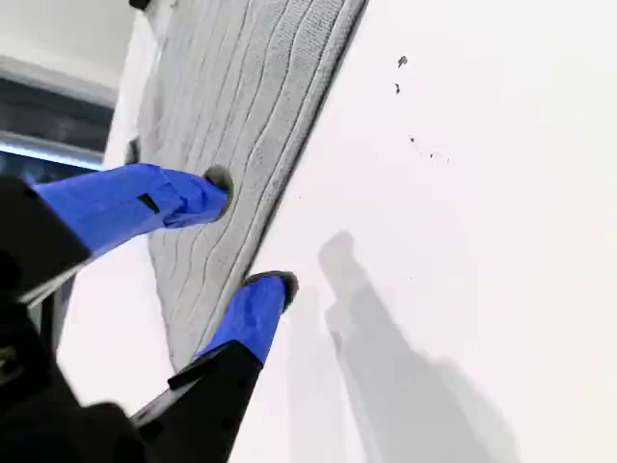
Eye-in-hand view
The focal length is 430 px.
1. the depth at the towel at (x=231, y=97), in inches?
11.3 inches
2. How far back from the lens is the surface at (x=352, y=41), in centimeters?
18.2 centimeters
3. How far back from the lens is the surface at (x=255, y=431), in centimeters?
20.5 centimeters
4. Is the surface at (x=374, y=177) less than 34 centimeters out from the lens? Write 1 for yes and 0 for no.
1
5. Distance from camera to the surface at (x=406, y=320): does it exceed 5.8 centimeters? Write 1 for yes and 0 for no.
1
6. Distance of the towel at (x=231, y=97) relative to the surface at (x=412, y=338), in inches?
8.3 inches
